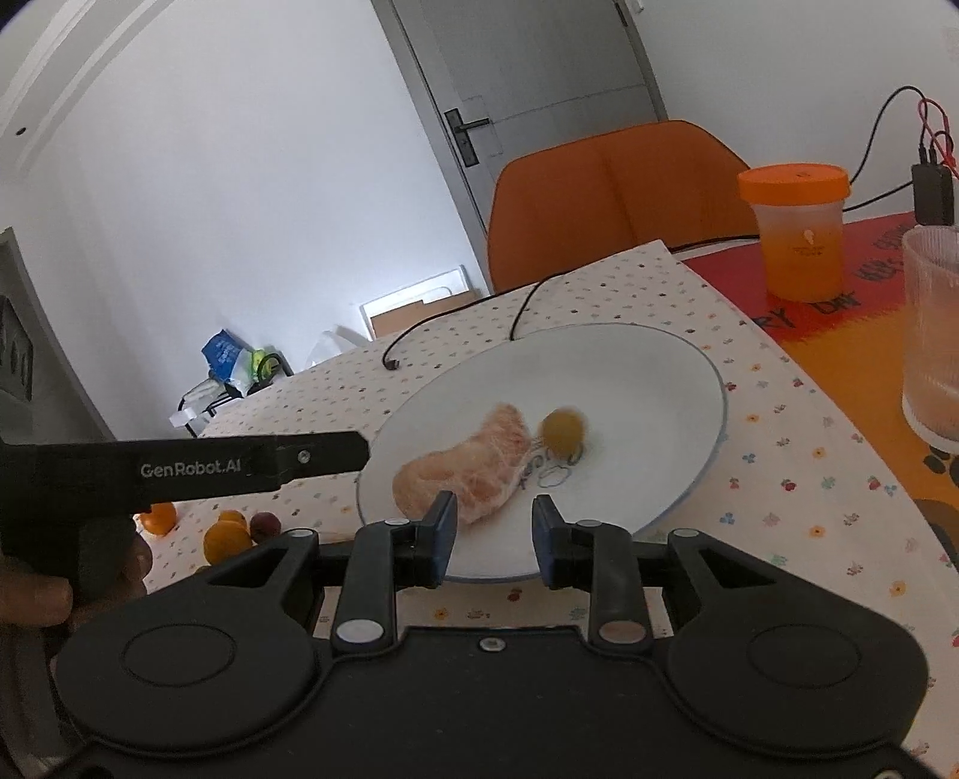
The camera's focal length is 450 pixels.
For the peeled pinkish citrus segment to end up at the orange-lidded jar, does it shift right or left? Right
On screen, is the orange-lidded jar positioned down or up compared with the peeled pinkish citrus segment? Up
right or left: where does the peeled pinkish citrus segment have to go to get to the white plate at (660, 384)? Right
Does the small yellow-green round fruit at (562, 432) have a width below 6.4 cm? Return a boolean. True
